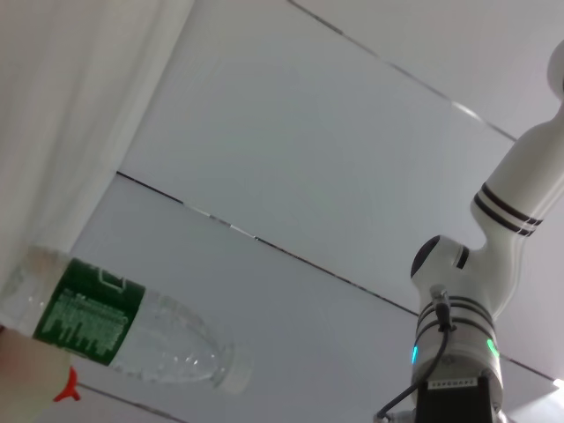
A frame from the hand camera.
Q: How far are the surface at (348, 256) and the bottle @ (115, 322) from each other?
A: about 0.717 meters
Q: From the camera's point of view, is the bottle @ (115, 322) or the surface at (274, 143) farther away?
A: the surface at (274, 143)
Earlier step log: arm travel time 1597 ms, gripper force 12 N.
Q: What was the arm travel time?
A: 1597 ms
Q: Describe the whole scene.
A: A clear plastic bottle with a green label and white cap lies at the lower left, near a pale object with a bit of red. A white robot arm with black bands and a dark cable is on the right. Behind them are light grey panels separated by thin seams.
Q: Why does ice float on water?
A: Ice is less dense than liquid water, so it floats.
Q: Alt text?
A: A clear plastic bottle with a green label in front of pale panels, with a white robot arm to the right.
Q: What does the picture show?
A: It shows a tilted view of a clear bottle with a green label and a white robot arm with black bands.
